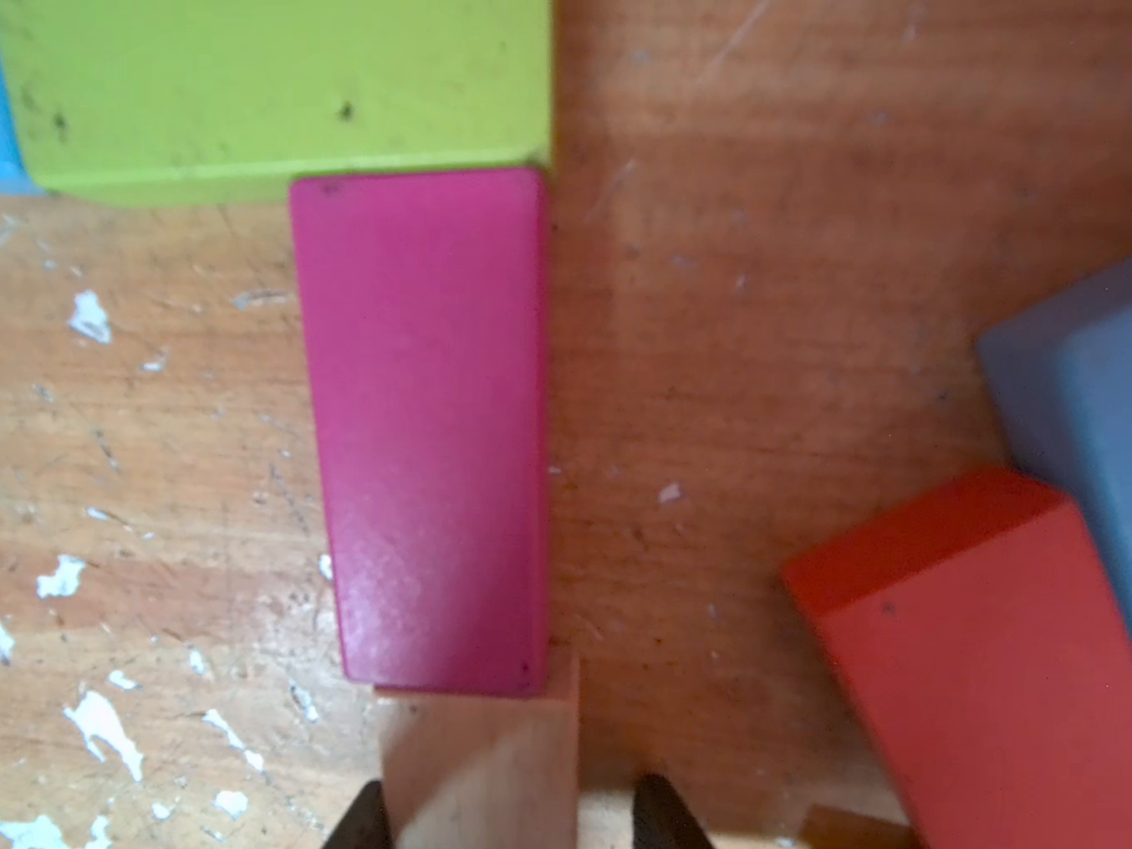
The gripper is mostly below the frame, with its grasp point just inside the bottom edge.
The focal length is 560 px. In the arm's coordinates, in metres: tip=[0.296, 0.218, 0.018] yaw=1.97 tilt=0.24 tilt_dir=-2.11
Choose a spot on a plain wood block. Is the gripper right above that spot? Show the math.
Plain wood block: pixel (483, 835)
Where the gripper would land: (520, 810)
Offset right in the image ≈ -0.004 m
Offset up in the image ≈ 0.005 m (measured parallel to the ground, though from here the point appears below the landing spot)
Image right, in the arm's axes = (cos(yaw), sin(yaw)) = (cos(1.97), sin(1.97)) = (-0.389, 0.921)
Image up, in the arm's axes = (-sin(yaw), cos(yaw)) = (-0.921, -0.389)
Move = offset right × image right + offset up × image up = -0.004 × (-0.389, 0.921) + 0.005 × (-0.921, -0.389) = (-0.003, -0.006) m
Target = tip + move = (0.296, 0.218) + (-0.003, -0.006) = (0.293, 0.212) m
Distance to move = √((-0.003)² + (-0.006)²) = 0.007 m
Lined up (within 0.02 m)? 0.007 < 0.02, so yes
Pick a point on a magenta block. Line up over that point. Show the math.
Magenta block: pixel (434, 434)
Where the gripper would land: (520, 810)
Offset right in the image ≈ -0.009 m
Offset up in the image ≈ 0.061 m
Image right, in the arm's axes = (cos(yaw), sin(yaw)) = (cos(1.97), sin(1.97)) = (-0.389, 0.921)
Image up, in the arm's axes = (-sin(yaw), cos(yaw)) = (-0.921, -0.389)
Move = offset right × image right + offset up × image up = -0.009 × (-0.389, 0.921) + 0.061 × (-0.921, -0.389) = (-0.053, -0.032) m
Target = tip + move = (0.296, 0.218) + (-0.053, -0.032) = (0.243, 0.186) m
Distance to move = √((-0.053)² + (-0.032)²) = 0.062 m
Already lined up (within 0.02 m)? 0.062 ≥ 0.02, so no
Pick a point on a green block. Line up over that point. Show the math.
Green block: pixel (270, 86)
Where the gripper would land: (520, 810)
Offset right in the image ≈ -0.025 m
Offset up in the image ≈ 0.096 m
Image right, in the arm's axes = (cos(yaw), sin(yaw)) = (cos(1.97), sin(1.97)) = (-0.389, 0.921)
Image up, in the arm's axes = (-sin(yaw), cos(yaw)) = (-0.921, -0.389)
Move = offset right × image right + offset up × image up = -0.025 × (-0.389, 0.921) + 0.096 × (-0.921, -0.389) = (-0.079, -0.060) m
Target = tip + move = (0.296, 0.218) + (-0.079, -0.060) = (0.217, 0.158) m
Distance to move = √((-0.079)² + (-0.060)²) = 0.099 m
Already lined up (within 0.02 m)? 0.099 ≥ 0.02, so no
